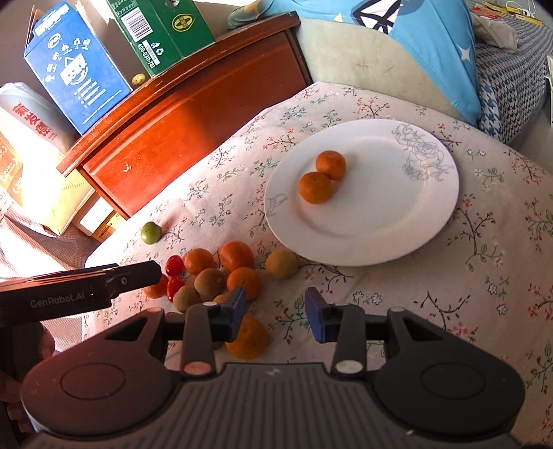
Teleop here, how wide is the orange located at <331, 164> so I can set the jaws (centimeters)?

3.3 cm

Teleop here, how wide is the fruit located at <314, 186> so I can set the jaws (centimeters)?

3.3 cm

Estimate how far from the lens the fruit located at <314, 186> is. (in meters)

0.243 m

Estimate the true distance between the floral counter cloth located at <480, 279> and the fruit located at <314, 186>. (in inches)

6.9 in

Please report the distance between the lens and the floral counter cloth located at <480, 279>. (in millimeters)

149 mm

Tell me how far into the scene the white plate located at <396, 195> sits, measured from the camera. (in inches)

8.7 in

